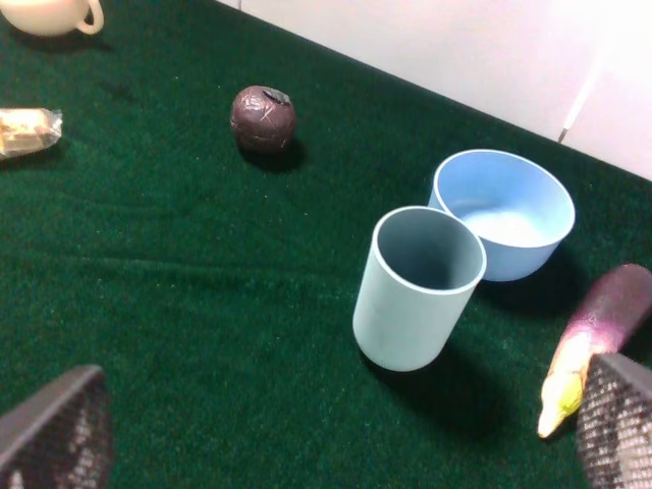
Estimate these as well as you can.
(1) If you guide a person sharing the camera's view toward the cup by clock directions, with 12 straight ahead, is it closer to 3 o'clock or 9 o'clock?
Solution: 3 o'clock
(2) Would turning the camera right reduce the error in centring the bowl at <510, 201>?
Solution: Yes
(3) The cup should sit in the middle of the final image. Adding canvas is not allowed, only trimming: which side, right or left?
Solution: Left
